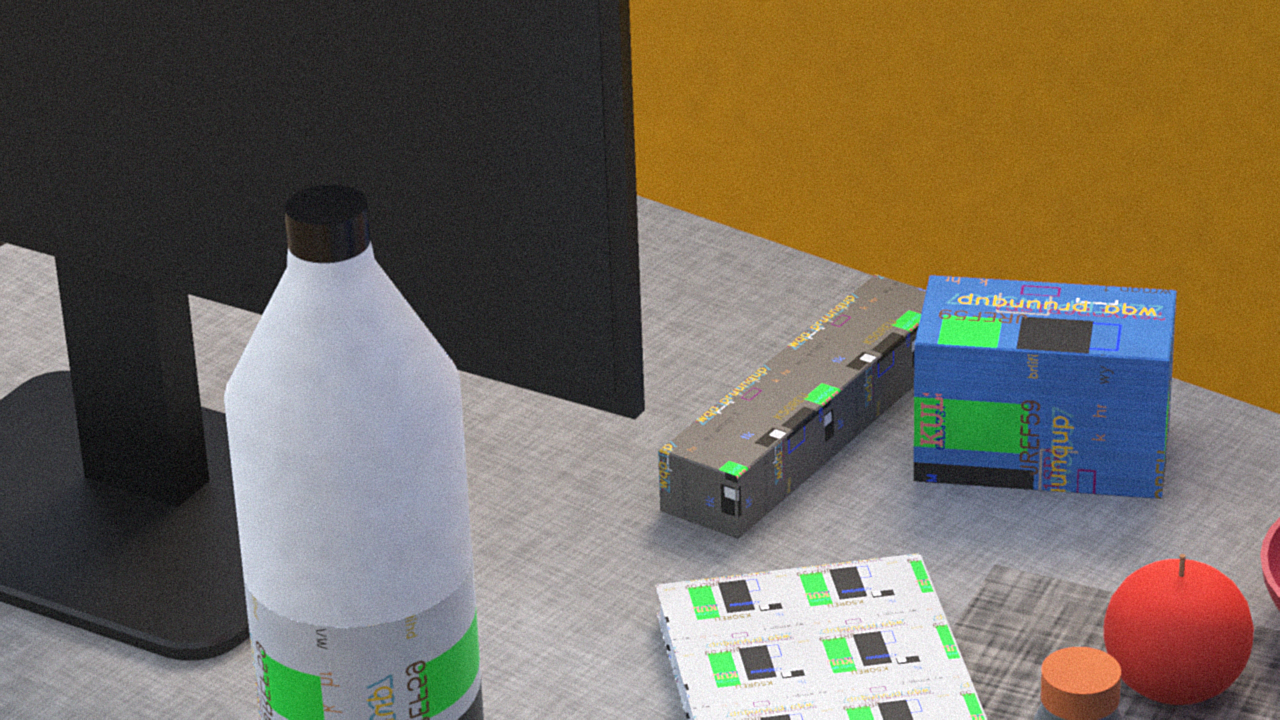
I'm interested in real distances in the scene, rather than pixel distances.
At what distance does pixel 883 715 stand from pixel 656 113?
82.7 centimetres

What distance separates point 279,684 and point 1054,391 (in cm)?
44.7

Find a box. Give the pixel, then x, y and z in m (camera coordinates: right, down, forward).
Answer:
(794,411), at (0.073, 0.024, 1.678)

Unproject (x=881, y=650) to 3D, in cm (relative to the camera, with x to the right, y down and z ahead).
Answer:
(10.4, 12.6, 154.5)

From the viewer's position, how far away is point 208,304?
185.0 centimetres

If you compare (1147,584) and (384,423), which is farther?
(1147,584)

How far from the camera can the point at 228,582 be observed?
1617 millimetres

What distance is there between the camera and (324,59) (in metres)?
1.476

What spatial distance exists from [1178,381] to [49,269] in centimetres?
59.4

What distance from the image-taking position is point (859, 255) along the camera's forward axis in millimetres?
2214

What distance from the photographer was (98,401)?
5.460ft

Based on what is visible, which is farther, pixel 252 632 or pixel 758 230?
pixel 758 230

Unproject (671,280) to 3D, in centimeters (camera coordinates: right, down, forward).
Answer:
(1.6, -4.1, 185.6)

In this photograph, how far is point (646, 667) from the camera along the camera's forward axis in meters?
1.568

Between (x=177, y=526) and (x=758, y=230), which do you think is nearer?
(x=177, y=526)

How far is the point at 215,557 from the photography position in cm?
163.5

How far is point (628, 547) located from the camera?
1.648 metres

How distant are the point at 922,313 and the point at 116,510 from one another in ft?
1.272
